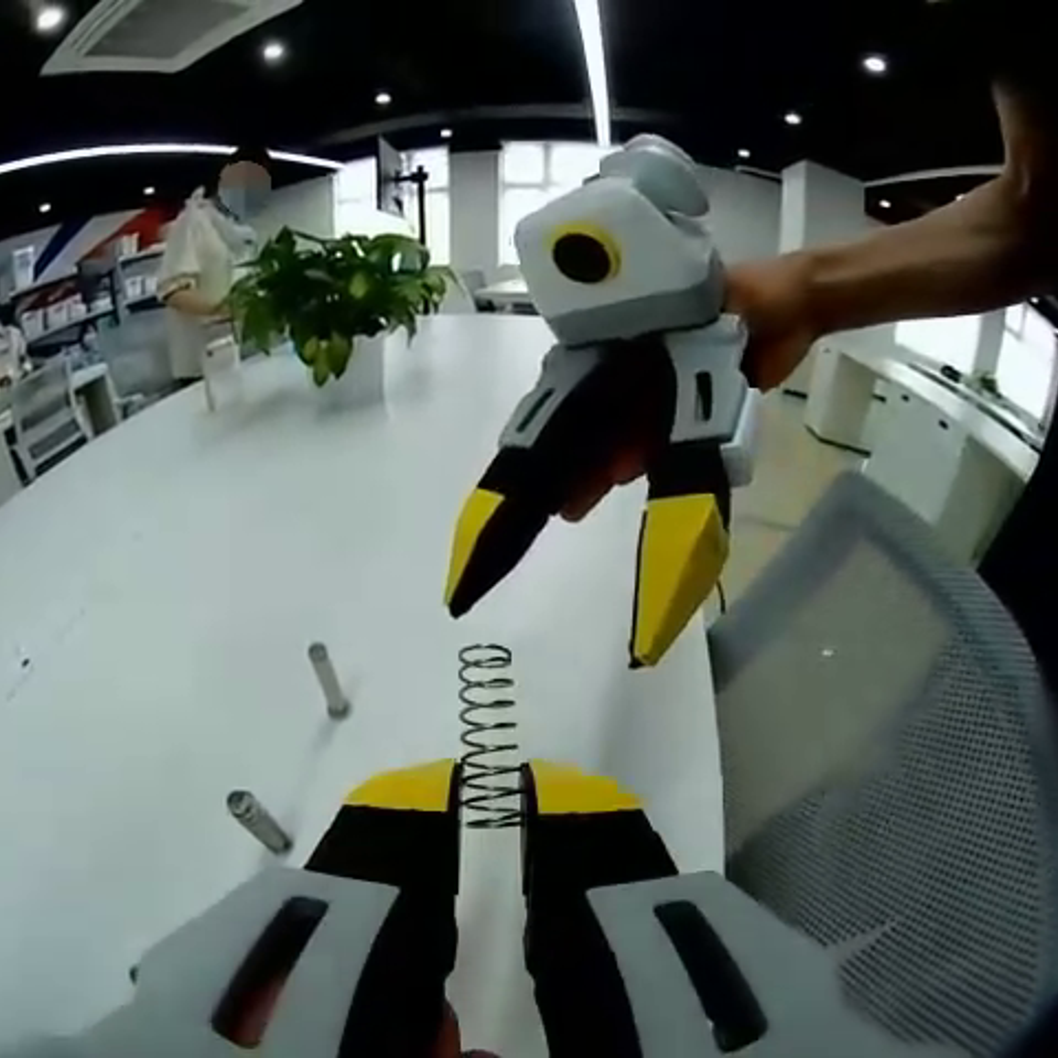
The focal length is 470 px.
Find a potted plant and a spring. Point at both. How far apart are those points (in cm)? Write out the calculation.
Potted plant: at (327, 285), depth ≈ 58.8 cm
Spring: at (492, 724), depth ≈ 27.3 cm
Gap across the image ≈ 56.9 cm
Depth gap = 58.8 - 27.3 = 31.5 cm
Total distance = √(gap across the image² + depth gap²) = √(56.9² + 31.5²) = 65.0 cm
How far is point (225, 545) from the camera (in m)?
0.423
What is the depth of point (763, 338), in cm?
18.7
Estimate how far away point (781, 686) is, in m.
0.272
